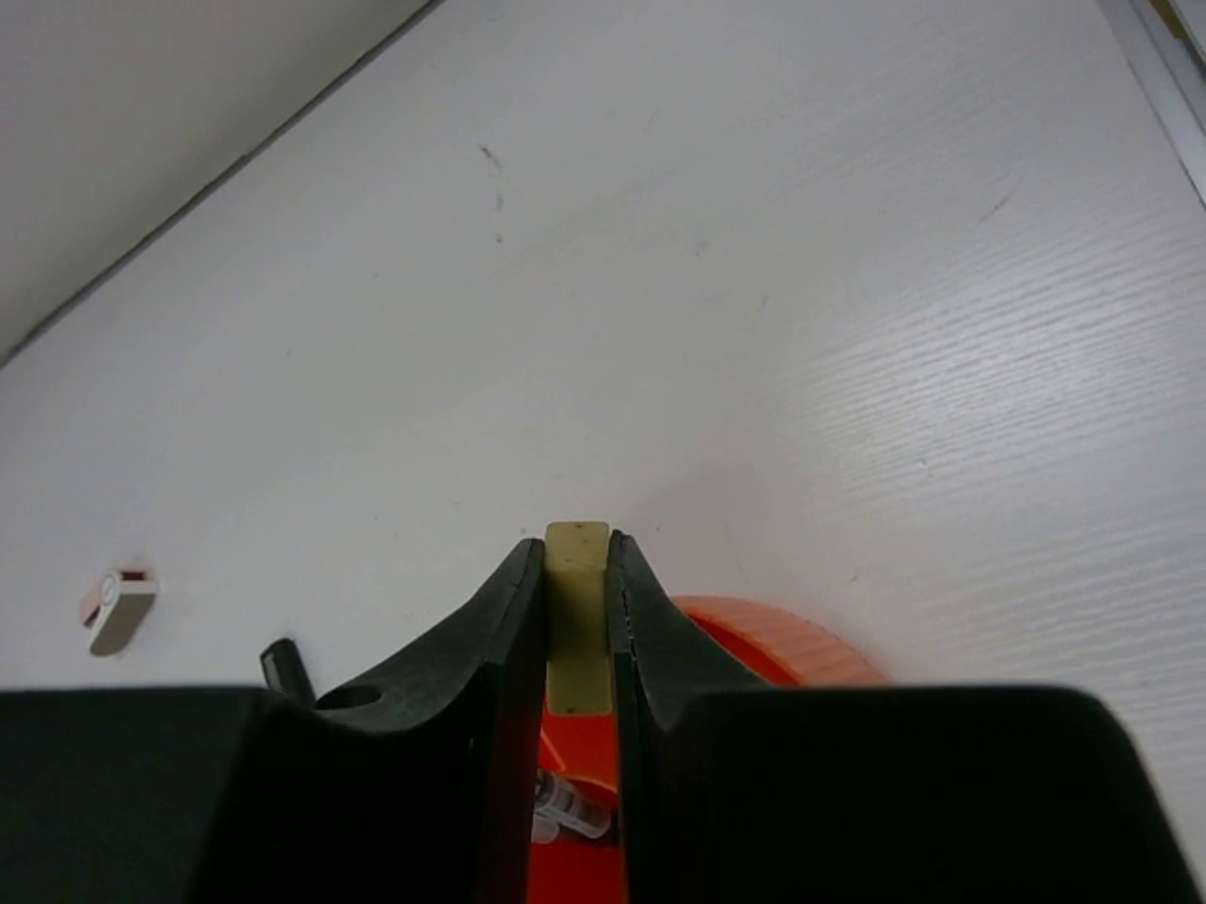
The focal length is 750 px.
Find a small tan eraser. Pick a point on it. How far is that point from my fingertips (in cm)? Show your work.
Where the fingertips would meet: at (580, 553), depth ≈ 14.9 cm
Small tan eraser: at (575, 545), depth ≈ 14.2 cm
Ahead = object depth − fingertip depth = 14.2 − 14.9 = -0.7 cm
Right of the fingertips ≈ -0.1 cm
Down from the fingertips ≈ -0.2 cm
Straight-line distance = √(ahead² + right² + down²) = √((-0.7)² + (-0.1)² + (-0.2)²) = 0.7 cm
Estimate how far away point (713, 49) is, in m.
0.337
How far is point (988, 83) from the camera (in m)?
0.273
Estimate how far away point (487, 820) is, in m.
0.071
